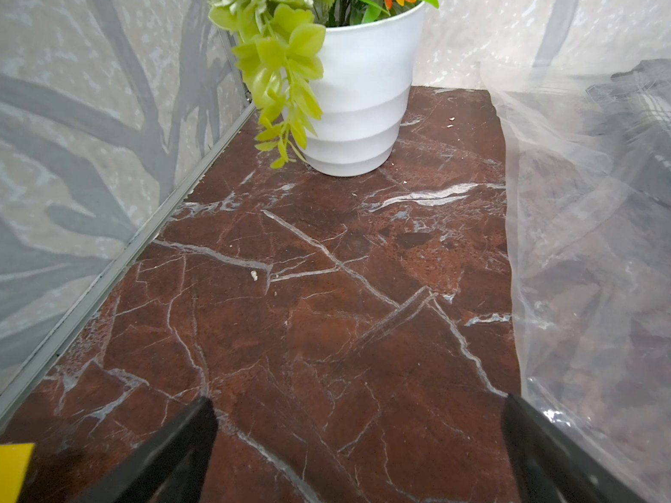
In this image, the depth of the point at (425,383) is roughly 0.158 meters.
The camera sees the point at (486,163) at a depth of 0.257 meters.
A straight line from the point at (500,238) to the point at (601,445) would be 0.125 meters long.
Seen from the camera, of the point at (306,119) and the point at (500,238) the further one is the point at (500,238).
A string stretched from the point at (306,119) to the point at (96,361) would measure 0.189 meters.
